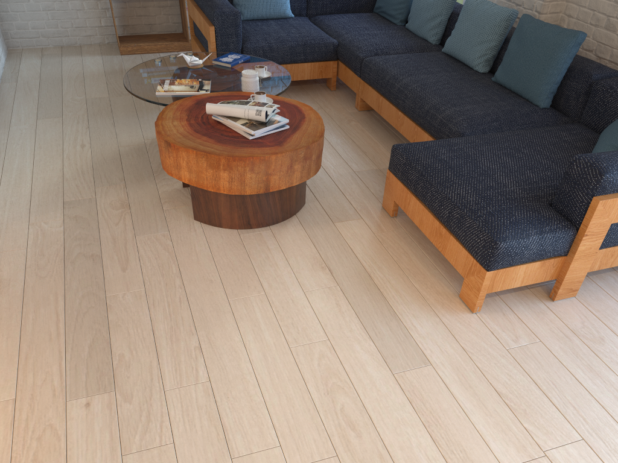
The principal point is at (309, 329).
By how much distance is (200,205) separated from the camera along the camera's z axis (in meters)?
2.82

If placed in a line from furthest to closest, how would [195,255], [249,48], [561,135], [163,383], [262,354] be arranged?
[249,48] → [561,135] → [195,255] → [262,354] → [163,383]

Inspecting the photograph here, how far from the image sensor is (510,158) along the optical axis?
265 centimetres

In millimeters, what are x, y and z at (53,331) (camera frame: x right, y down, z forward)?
(-1085, 8, 2234)

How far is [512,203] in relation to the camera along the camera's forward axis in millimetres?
2322

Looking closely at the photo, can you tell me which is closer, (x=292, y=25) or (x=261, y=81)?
(x=261, y=81)

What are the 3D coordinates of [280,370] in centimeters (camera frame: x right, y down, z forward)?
(-11, 16, 211)

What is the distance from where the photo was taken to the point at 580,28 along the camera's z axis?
11.5ft

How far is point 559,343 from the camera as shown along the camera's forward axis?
2.29m

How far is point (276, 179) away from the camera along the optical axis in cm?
264

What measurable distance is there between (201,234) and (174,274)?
0.36 metres

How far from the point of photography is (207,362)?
6.99 feet

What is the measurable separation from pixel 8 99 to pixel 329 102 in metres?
2.52

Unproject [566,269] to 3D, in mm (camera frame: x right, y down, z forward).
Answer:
(1161, -272, 2373)

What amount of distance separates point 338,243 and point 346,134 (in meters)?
1.42

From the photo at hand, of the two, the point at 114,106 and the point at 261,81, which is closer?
the point at 261,81

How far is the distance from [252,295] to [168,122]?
3.59ft

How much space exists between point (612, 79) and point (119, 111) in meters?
3.33

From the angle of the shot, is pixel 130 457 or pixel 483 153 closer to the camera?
pixel 130 457

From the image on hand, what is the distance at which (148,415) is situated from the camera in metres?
1.93

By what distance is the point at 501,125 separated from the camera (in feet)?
9.98

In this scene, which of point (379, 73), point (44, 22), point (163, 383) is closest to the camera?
point (163, 383)

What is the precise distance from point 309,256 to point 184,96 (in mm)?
1353
